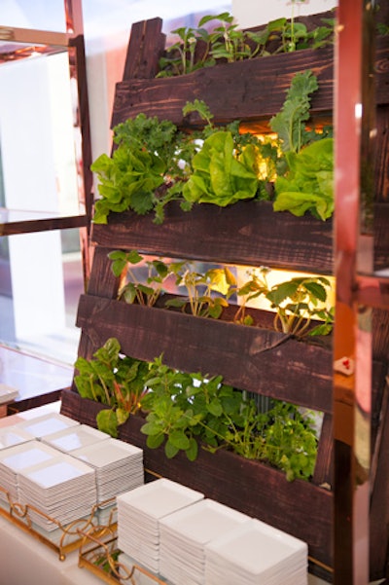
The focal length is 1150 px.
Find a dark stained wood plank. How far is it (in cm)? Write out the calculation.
Location: (234, 484)
Opposite edges: (63, 404), (330, 529)
Size in the image = √((330 - 63)² + (529 - 404)²) = 295 px
Actual size ≈ 66.1 cm
Distance = focal length × actual size / size in the image = 1150 × 66.1 / 295 = 257.7 cm
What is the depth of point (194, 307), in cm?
284.1
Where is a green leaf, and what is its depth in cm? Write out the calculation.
Location: (295, 112)
Opposite edges: (284, 151), (306, 70)
Size in the image = √((306 - 284)² + (151 - 70)²) = 84 px
Actual size ≈ 18.5 cm
Distance = focal length × actual size / size in the image = 1150 × 18.5 / 84 = 253.3 cm
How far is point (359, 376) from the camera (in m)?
1.880
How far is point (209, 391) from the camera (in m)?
2.644
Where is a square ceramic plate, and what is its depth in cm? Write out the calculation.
Location: (257, 547)
Opposite edges: (206, 547), (306, 548)
Size in the image = √((306 - 206)² + (548 - 547)²) = 100 px
Actual size ≈ 20.4 cm
Distance = focal length × actual size / size in the image = 1150 × 20.4 / 100 = 234.6 cm
